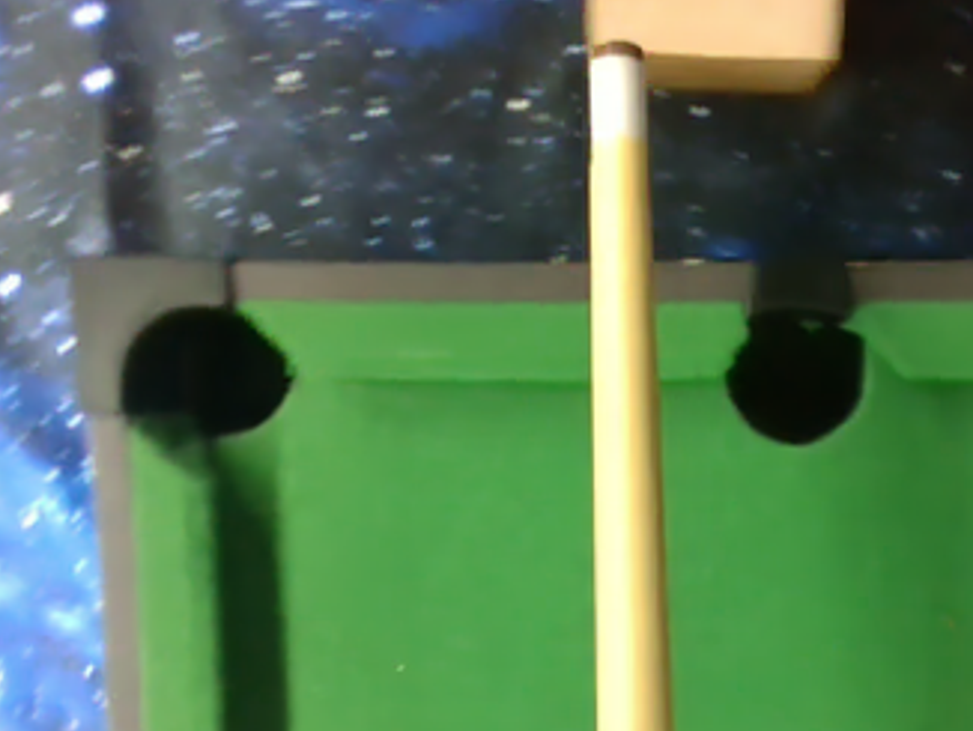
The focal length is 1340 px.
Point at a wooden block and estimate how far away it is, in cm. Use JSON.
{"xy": [729, 25], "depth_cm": 31.9}
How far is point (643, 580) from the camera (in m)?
0.181
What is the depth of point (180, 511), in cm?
33.0
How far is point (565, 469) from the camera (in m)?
0.343
